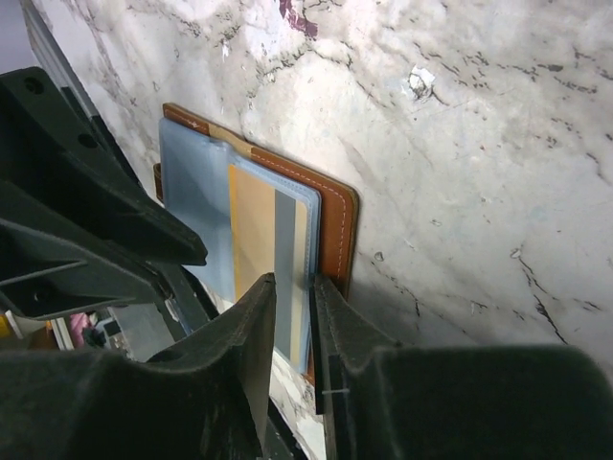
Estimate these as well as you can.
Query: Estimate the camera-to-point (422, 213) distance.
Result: Its depth is about 4.2 inches.
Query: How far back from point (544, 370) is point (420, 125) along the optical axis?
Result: Point (420, 125) is farther by 2.7 inches.
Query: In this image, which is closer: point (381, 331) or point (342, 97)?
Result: It's point (381, 331).
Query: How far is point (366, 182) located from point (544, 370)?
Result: Just about 3.7 inches.
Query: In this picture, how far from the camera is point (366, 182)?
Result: Close to 4.8 inches.
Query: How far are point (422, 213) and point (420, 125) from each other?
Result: It's about 1.0 inches.
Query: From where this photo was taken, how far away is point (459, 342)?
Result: Maybe 4.4 inches.
